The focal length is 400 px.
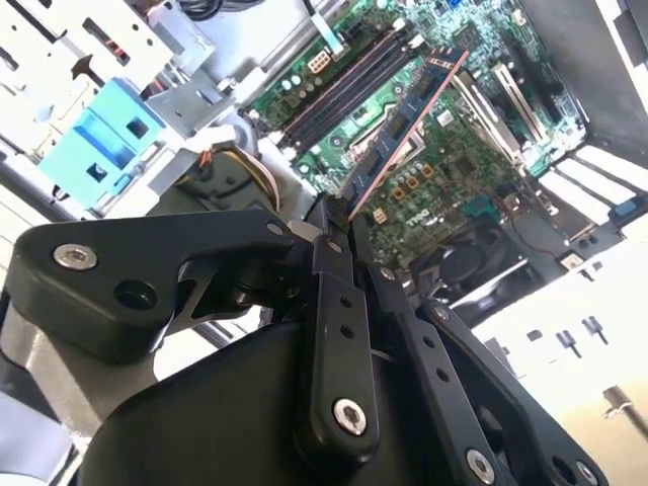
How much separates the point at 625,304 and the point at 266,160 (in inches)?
19.01

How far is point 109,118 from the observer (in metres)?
0.239

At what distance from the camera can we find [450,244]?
0.382 metres

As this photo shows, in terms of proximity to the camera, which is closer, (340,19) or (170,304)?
(170,304)

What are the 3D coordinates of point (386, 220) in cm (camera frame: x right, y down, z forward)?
(6.9, -2.4, 43.9)

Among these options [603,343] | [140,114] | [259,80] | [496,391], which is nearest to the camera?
[496,391]

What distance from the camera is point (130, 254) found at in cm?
7.6

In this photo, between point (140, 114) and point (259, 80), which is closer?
point (140, 114)

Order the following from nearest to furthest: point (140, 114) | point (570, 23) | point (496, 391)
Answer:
point (496, 391) → point (140, 114) → point (570, 23)

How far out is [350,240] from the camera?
14.1 centimetres

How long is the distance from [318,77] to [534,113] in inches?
8.22

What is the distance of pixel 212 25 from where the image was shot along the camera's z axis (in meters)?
0.365

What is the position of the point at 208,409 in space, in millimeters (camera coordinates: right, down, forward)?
(-17, 25, 60)

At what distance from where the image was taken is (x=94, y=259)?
0.071 metres

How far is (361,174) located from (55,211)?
0.224 meters

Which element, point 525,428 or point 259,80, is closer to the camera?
point 525,428

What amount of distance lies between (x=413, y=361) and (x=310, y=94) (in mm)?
334

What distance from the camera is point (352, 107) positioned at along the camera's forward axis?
1.241ft

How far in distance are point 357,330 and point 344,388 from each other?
1.8cm

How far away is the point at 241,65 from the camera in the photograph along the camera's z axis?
38.1 cm

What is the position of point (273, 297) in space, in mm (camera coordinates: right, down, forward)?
(-14, 15, 111)

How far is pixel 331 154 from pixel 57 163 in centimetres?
23.8

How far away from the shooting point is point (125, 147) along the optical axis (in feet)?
0.824
